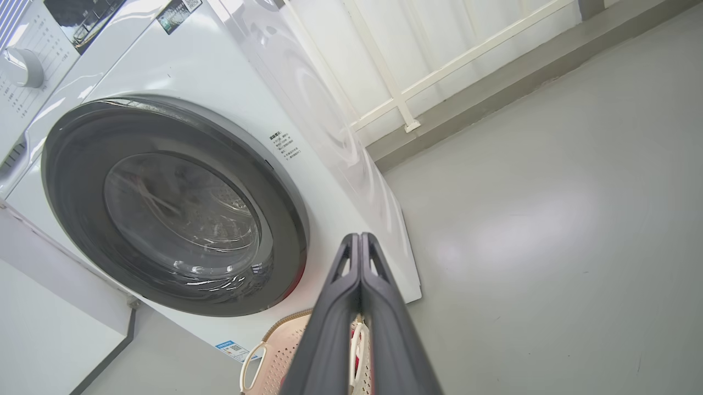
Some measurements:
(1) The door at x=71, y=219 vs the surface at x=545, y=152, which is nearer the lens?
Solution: The door at x=71, y=219.
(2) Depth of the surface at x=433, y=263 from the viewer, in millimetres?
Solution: 683mm.
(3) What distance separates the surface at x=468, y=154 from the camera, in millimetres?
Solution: 980mm.
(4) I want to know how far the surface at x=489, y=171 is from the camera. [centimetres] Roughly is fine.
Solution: 84cm.
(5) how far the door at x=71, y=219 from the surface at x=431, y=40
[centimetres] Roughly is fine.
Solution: 132cm.
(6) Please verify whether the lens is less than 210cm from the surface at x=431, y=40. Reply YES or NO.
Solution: YES.
